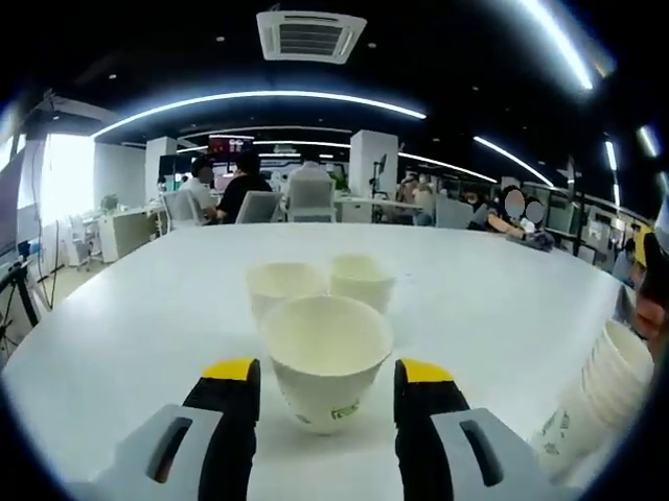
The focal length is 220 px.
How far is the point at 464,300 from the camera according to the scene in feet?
1.05

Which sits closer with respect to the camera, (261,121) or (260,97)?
(260,97)

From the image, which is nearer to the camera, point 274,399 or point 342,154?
point 274,399

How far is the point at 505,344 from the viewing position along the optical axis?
0.658ft

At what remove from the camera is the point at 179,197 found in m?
1.73

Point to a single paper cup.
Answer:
(326, 360)

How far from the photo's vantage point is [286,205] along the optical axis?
2227mm

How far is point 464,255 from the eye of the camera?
588 millimetres

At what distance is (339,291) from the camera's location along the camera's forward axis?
0.643 feet

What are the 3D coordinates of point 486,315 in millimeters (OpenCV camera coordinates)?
(237, 83, 270)

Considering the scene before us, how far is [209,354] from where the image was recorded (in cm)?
18.7

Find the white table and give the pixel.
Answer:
[125,313]

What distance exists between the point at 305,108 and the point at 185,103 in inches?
97.90

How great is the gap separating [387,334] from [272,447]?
11.2cm

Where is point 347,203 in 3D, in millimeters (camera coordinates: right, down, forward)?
(205, -741, 2749)

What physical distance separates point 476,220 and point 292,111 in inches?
176.25

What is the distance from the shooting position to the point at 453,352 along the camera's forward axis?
0.20 metres

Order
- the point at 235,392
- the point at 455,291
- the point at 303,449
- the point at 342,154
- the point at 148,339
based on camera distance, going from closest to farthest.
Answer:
the point at 235,392 < the point at 303,449 < the point at 148,339 < the point at 455,291 < the point at 342,154

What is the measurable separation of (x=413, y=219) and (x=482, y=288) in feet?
9.51
